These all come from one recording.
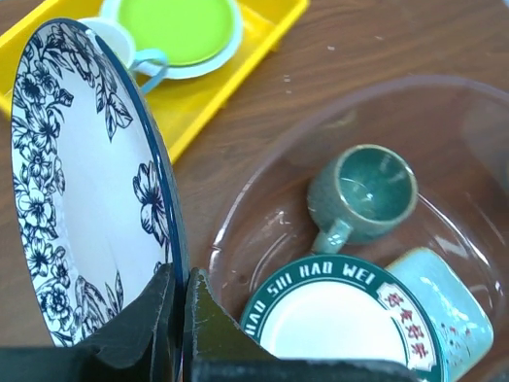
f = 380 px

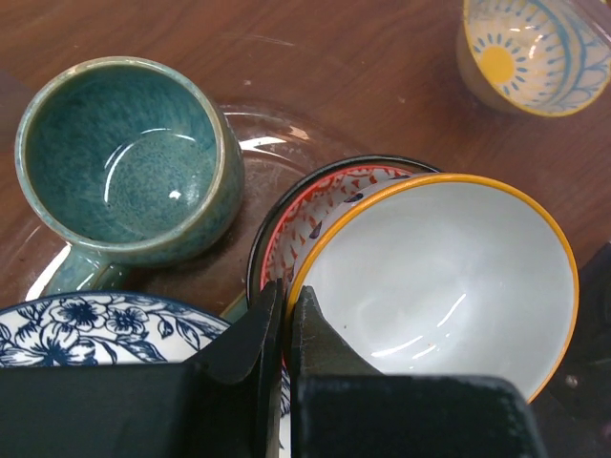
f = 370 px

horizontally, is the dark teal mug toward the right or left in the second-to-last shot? right
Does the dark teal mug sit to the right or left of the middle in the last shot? left
